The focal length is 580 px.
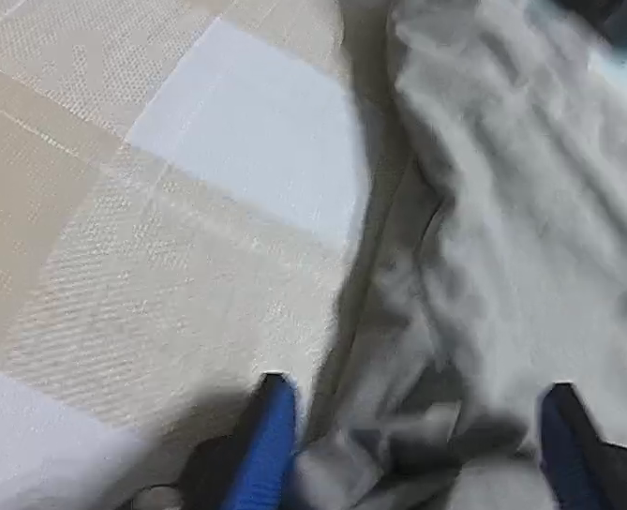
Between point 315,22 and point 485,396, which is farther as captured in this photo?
point 315,22

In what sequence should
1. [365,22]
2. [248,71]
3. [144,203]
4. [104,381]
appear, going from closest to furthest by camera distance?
[104,381]
[144,203]
[248,71]
[365,22]

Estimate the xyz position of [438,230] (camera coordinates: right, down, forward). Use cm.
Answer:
(3.9, -0.8, 18.0)

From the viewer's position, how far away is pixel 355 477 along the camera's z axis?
5.28 inches

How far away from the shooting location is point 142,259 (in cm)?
14.5

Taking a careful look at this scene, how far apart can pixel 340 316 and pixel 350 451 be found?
1.67 inches

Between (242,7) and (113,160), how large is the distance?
10.6 centimetres

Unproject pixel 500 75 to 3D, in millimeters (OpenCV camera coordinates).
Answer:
(80, -79, 237)

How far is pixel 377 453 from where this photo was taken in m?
0.14

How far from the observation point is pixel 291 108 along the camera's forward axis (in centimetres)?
20.4

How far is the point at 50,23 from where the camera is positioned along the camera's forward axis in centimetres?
17.0

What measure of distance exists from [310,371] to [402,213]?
0.07m

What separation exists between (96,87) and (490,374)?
14.8cm

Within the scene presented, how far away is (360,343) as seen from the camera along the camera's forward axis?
159 millimetres

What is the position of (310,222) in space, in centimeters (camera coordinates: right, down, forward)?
(-0.1, -1.0, 17.9)

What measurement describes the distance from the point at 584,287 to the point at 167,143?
17.7cm

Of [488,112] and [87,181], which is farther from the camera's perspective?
[488,112]

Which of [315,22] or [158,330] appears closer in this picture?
[158,330]

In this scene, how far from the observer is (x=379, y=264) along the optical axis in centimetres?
17.8

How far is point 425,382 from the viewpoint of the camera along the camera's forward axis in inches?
6.17

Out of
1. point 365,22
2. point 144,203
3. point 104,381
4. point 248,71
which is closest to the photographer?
point 104,381

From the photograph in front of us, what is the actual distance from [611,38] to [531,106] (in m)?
0.79

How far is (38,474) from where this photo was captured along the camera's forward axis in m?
0.10
